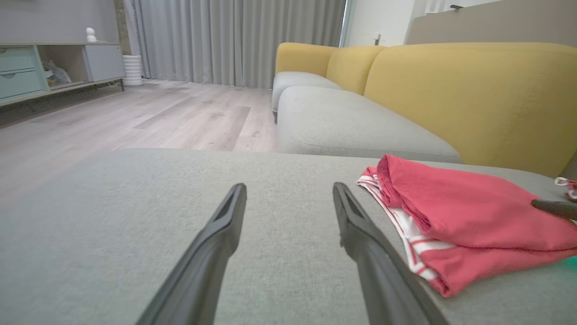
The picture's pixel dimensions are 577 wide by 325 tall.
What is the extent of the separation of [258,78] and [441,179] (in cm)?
347.3

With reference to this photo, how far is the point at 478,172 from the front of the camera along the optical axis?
434mm

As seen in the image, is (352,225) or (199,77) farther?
(199,77)

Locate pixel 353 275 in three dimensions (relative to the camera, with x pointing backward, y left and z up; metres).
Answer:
(-0.196, -0.059, -0.093)

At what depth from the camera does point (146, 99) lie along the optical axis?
2.20 metres

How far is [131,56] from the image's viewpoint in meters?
2.51

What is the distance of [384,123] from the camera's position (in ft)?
2.49

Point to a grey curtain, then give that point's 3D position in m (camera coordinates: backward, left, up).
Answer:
(225,40), at (-3.110, 0.905, 1.878)

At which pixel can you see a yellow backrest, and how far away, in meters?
(473, 90), 0.691 meters

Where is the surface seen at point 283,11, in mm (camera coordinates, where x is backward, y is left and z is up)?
(-2974, 69, 2201)

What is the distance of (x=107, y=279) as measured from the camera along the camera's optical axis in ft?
0.57

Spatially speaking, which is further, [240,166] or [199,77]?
[199,77]

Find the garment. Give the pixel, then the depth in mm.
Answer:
(459, 211), 239 mm

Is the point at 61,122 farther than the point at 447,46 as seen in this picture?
Yes

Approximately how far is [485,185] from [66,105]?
267.9cm

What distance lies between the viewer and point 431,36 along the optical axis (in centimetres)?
132.1

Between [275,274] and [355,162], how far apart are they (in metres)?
0.29

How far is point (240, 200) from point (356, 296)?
14.8 centimetres

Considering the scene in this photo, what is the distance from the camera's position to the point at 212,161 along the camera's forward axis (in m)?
0.37

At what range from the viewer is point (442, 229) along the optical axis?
21.4 centimetres
